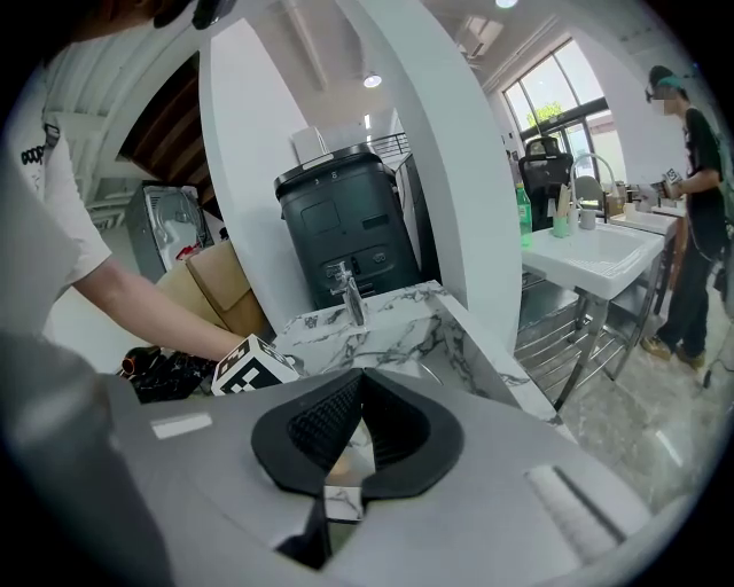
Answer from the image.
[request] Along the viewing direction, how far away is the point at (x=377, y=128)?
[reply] Its depth is about 4250mm.
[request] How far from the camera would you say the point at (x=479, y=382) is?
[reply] 221mm, roughly.
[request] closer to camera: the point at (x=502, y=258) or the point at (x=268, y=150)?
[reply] It looks like the point at (x=502, y=258) is nearer.
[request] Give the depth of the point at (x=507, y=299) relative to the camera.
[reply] About 484mm.
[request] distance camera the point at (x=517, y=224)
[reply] About 398mm from the camera.
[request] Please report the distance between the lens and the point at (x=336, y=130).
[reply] The depth is 4225mm.
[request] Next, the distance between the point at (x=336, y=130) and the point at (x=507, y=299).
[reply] Close to 6368mm.
